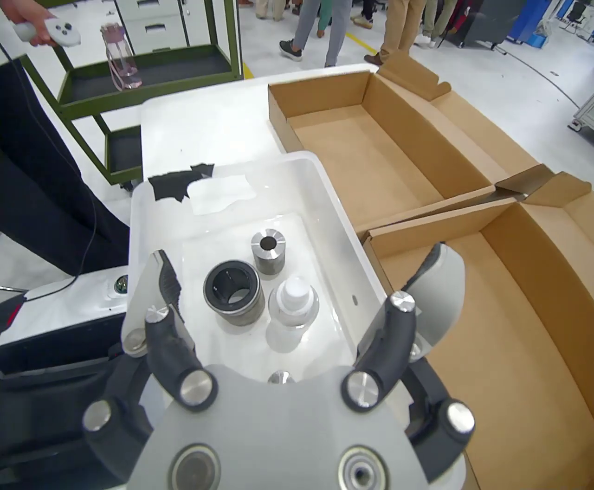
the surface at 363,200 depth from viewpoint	0.33m
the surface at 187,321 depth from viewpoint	0.25m
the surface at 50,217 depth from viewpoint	0.58m
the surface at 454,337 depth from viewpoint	0.24m
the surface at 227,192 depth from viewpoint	0.26m
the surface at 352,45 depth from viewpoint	2.34m
